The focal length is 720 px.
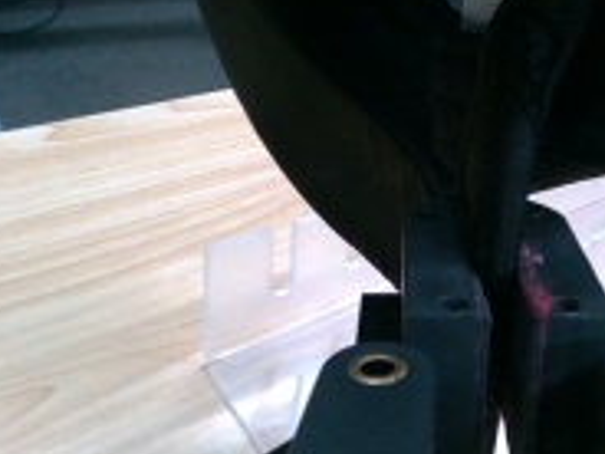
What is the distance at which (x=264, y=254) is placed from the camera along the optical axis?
28.9 centimetres

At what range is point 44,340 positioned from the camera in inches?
12.40

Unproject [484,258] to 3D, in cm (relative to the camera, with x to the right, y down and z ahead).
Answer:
(2.3, 0.4, 8.8)

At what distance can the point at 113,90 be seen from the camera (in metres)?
1.609

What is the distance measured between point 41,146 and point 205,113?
0.315 feet

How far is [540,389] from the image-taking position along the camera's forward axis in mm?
78

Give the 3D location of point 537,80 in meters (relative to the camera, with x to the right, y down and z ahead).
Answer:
(0.026, -0.016, 0.076)

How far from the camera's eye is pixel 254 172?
0.418 meters

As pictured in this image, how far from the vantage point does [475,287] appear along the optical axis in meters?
0.083

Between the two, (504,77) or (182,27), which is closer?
(504,77)

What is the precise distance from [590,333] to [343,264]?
24.8 centimetres

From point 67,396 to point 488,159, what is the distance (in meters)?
0.252

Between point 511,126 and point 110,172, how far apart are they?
348mm

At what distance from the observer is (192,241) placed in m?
0.369

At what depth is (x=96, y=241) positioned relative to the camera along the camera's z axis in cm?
36.2

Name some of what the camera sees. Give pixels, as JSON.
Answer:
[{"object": "clear plastic stand", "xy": [277, 317]}]

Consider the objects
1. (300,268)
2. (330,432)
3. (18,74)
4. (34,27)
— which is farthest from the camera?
(34,27)

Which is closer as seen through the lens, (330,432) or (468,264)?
(330,432)
